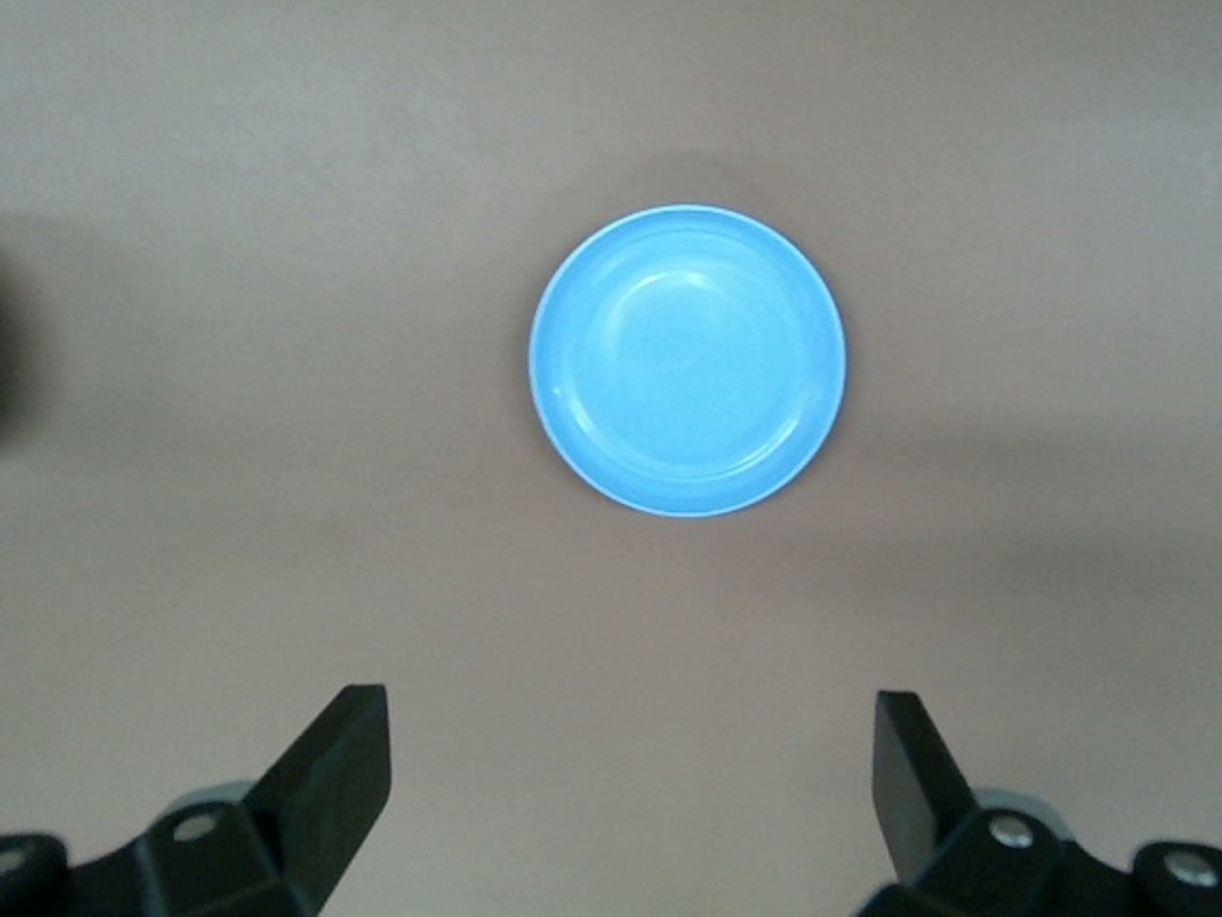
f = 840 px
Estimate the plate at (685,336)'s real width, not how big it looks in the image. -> Approximately 7.9 inches
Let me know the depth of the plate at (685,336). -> Approximately 21.5 inches
